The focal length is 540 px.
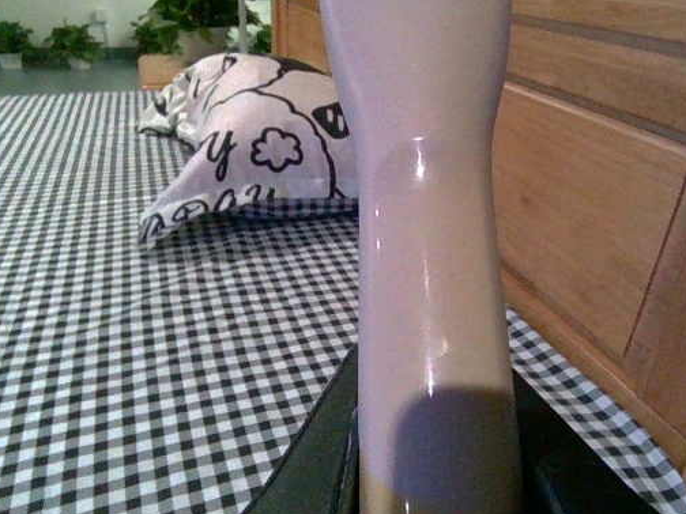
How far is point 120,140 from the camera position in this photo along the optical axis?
1.09 m

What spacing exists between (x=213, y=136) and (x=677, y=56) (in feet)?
1.75

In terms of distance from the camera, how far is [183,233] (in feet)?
2.50

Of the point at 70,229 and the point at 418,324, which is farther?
the point at 70,229

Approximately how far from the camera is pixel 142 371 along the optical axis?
0.51 m

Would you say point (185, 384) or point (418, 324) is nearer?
point (418, 324)

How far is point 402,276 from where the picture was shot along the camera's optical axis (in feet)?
0.26

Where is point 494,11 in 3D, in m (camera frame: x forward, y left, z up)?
(0.100, -0.029, 0.047)

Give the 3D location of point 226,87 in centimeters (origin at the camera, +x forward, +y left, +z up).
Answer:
(82.6, 17.5, 25.7)

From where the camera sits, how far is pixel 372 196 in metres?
0.09

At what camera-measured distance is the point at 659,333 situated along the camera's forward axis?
0.43 metres

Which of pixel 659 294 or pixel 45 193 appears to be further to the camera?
pixel 45 193

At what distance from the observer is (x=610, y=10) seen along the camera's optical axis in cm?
44.1

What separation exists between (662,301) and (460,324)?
42.4 cm

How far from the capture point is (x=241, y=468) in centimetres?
41.9

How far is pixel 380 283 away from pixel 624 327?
17.97 inches

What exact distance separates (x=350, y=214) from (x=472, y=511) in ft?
2.49
